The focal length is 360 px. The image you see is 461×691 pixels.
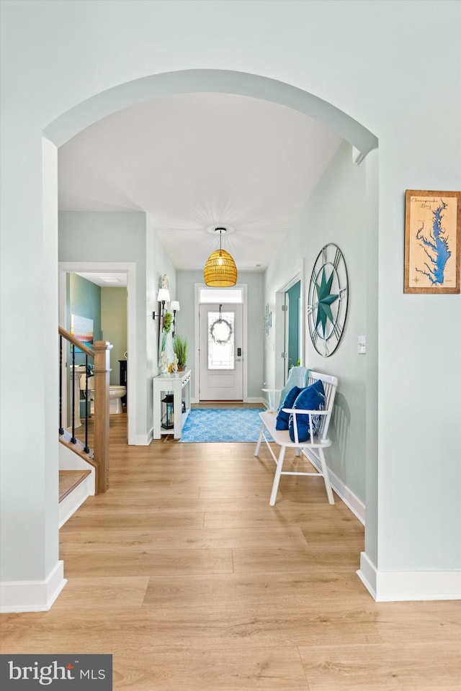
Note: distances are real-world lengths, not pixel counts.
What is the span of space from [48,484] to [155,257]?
366 centimetres

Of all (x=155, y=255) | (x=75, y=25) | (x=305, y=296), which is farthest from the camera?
(x=155, y=255)

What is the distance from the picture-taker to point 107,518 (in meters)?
2.40

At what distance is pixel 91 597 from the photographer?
1610 millimetres

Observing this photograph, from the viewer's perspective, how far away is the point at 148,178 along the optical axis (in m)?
3.35

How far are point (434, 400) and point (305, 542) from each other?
43.1 inches

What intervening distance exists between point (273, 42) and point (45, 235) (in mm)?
1284

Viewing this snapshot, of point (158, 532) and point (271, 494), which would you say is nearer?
point (158, 532)

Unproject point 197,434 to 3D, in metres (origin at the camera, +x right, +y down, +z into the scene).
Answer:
(-0.42, 1.14, 4.67)

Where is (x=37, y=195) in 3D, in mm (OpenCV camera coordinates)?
(-820, -637, 1545)

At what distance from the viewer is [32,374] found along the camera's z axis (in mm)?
1553

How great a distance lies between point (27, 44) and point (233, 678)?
2.56 metres

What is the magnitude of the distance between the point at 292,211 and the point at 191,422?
10.5 feet

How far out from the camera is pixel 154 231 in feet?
15.5

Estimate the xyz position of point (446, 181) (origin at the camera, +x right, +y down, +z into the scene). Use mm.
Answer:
(957, -727, 1616)

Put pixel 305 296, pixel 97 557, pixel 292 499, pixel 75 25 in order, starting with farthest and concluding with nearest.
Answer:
pixel 305 296 > pixel 292 499 > pixel 97 557 > pixel 75 25

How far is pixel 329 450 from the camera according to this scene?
10.1ft

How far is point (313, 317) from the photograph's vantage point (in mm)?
3480

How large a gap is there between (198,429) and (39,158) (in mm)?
3932

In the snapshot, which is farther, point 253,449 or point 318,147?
point 253,449

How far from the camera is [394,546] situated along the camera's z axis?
1.62 meters

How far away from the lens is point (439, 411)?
1629 mm

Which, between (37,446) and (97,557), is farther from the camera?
(97,557)
